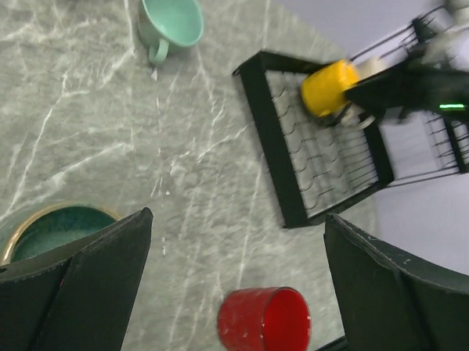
Reading the picture like a line of English text, which of the red mug near 272,316 or the teal mug near 171,18 would you reach last? the red mug
Numbering the items starting from the image's right edge, which gets number 1, the red mug near 272,316 or the teal mug near 171,18? the red mug
